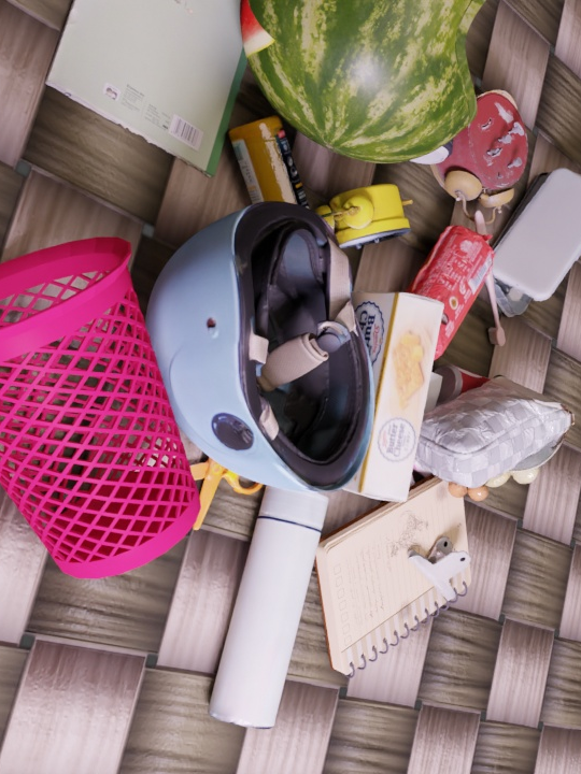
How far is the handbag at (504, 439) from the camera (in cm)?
109.7
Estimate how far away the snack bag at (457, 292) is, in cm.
113.3
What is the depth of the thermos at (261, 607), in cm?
96.4
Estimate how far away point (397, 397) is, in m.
0.988
